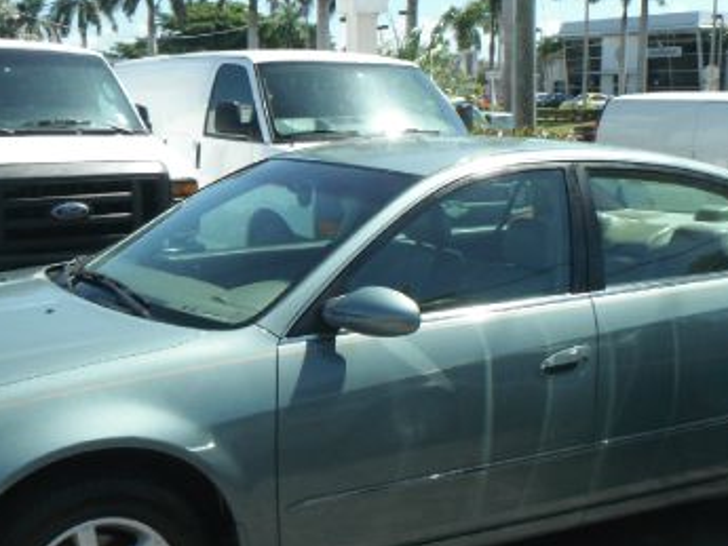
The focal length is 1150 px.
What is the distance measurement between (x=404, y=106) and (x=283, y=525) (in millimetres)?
6078

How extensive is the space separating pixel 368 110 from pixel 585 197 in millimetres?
4959

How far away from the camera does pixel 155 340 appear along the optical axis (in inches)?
128

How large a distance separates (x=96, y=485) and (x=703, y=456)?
7.43ft

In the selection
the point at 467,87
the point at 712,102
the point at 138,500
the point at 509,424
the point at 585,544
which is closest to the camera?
the point at 138,500

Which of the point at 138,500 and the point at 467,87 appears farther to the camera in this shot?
the point at 467,87

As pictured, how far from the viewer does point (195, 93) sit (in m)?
9.74

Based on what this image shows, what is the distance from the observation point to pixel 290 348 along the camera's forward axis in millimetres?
3293

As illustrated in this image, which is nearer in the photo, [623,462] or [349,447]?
[349,447]

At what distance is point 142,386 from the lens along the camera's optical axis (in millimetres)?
3070

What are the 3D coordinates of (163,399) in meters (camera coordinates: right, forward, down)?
(-0.54, 3.07, 0.34)

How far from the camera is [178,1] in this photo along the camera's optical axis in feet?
223

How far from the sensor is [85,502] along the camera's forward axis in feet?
9.61

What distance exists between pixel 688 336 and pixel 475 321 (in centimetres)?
89

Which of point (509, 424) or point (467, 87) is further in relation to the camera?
point (467, 87)

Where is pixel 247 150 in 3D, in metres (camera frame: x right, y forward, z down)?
(-0.88, 8.72, -0.93)

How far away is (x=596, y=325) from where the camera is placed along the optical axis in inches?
152

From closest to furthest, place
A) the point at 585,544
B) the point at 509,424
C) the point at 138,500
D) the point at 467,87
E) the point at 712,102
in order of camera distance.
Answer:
the point at 138,500, the point at 509,424, the point at 585,544, the point at 712,102, the point at 467,87

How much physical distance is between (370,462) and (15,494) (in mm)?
1021

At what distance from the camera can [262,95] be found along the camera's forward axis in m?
8.72

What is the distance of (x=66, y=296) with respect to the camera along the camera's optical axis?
3.81 metres

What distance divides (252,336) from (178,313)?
13.1 inches

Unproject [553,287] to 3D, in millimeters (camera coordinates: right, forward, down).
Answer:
(634, 3875, 49)
